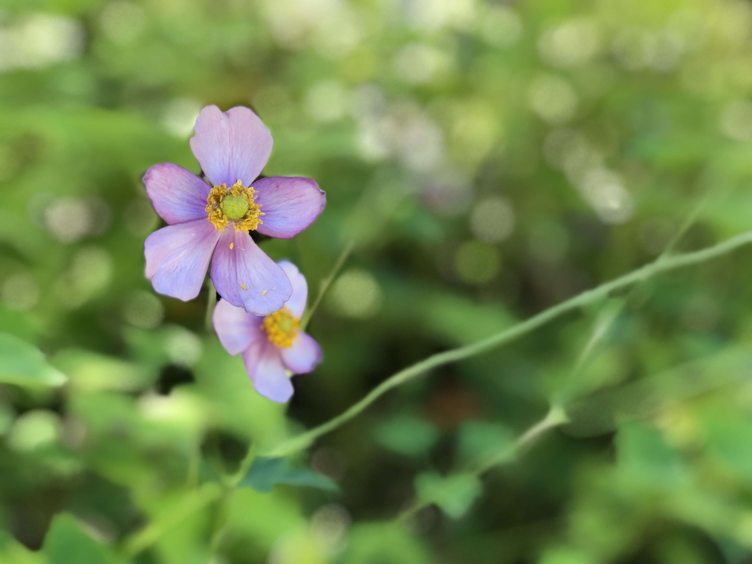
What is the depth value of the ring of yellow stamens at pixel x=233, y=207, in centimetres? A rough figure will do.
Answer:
The camera is 26 centimetres from the ring of yellow stamens at pixel x=233, y=207.
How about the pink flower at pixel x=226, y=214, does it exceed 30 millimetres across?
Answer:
yes
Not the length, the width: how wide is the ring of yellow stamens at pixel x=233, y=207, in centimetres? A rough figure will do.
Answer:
I'd estimate 2 centimetres.
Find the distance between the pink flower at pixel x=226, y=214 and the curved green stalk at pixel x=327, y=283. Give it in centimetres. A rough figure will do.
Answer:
Estimated: 4 centimetres.
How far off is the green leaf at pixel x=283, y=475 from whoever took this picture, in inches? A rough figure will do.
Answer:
Roughly 10 inches.
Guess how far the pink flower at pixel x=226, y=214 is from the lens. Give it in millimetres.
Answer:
264 millimetres, roughly.
